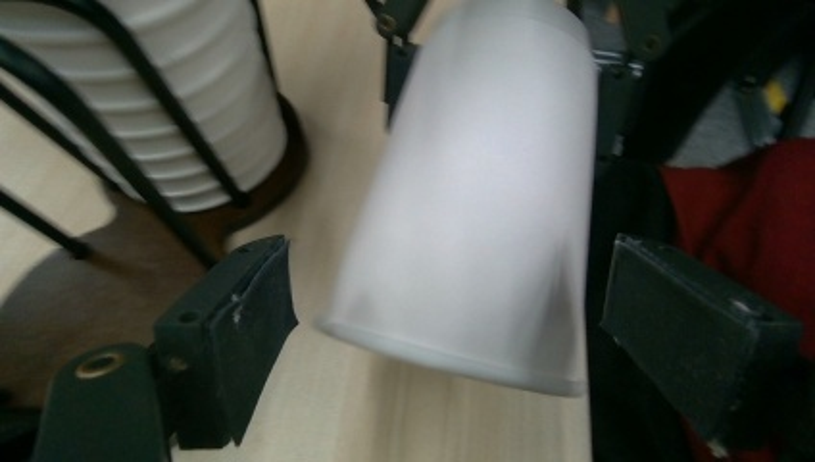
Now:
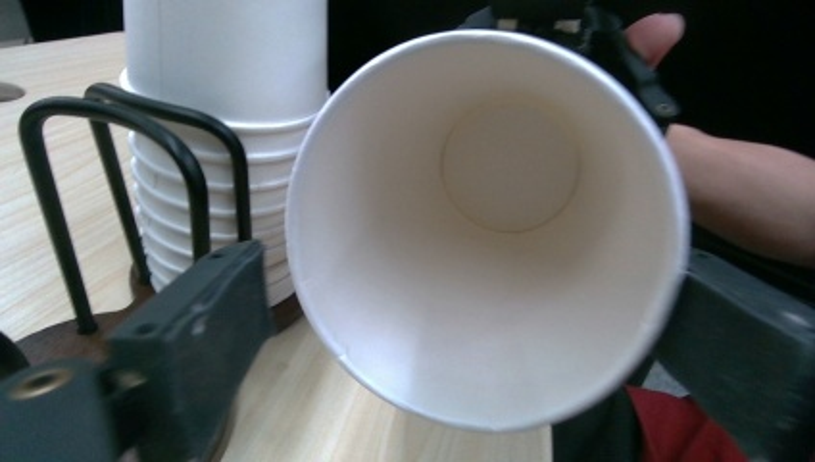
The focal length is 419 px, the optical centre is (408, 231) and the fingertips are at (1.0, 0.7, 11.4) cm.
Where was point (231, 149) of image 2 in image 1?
[95, 21]
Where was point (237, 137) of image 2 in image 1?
[99, 3]
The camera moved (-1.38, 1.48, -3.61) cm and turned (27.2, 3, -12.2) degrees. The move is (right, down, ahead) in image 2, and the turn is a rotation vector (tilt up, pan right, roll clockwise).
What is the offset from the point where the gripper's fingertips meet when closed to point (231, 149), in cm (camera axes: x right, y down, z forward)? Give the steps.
In image 1: (95, 21)
Lens distortion: small
With the camera's turn undone = (95, 21) rotated by (-27.2, -3, 12.2) degrees = (133, 176)
Parallax in x = 133 - 231 = -98 px
Pixels from centre = 133 - 408 = -275 px
Depth = (focal length * move right - pixels from centre * move ahead) / parallax = (419 * (-1.38) - (-275) * (-3.61)) / (-98) = (-578.22 - 992.75) / (-98) = -1570.97 / (-98) = 16.0 cm
Right of the camera = (x - centre x) * depth / focal length = (231 - 408) * 16.0 / 419 = -6.8 cm
Down from the camera = (y - centre y) * depth / focal length = (149 - 231) * 16.0 / 419 = -3.1 cm
From the fingertips = (right, down, depth) - fingertips = (-6.8, -3.1, 16.0) - (1.0, 0.7, 11.4) = (-7.8, -3.8, 4.6) cm
Between the fingers? no
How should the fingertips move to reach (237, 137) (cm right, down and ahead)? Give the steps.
In image 1: (99, 3)
Lens distortion: small
With the camera's turn undone = (99, 3) rotated by (-27.2, -3, 12.2) degrees = (145, 164)
Parallax in x = 145 - 237 = -92 px
Pixels from centre = 145 - 408 = -263 px
Depth = (focal length * move right - pixels from centre * move ahead) / parallax = (419 * (-1.38) - (-263) * (-3.61)) / (-92) = (-578.22 - 949.43) / (-92) = -1527.65 / (-92) = 16.6 cm
Right of the camera = (x - centre x) * depth / focal length = (237 - 408) * 16.6 / 419 = -6.8 cm
Down from the camera = (y - centre y) * depth / focal length = (137 - 231) * 16.6 / 419 = -3.7 cm
From the fingertips = (right, down, depth) - fingertips = (-6.8, -3.7, 16.6) - (1.0, 0.7, 11.4) = (-7.8, -4.4, 5.2) cm
Between the fingers? no
